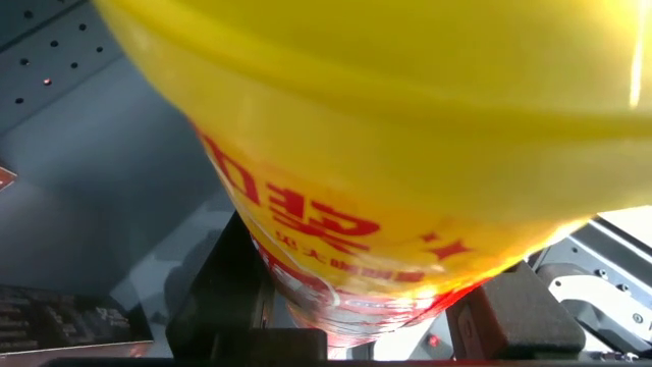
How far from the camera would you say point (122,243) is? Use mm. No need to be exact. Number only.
243

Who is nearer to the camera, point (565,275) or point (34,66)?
point (34,66)

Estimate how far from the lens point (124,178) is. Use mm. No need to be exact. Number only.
262

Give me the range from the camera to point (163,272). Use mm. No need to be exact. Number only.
236

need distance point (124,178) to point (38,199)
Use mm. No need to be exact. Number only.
63

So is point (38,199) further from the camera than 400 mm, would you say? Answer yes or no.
No

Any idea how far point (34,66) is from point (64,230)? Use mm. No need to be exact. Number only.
131

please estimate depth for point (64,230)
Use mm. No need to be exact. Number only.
244

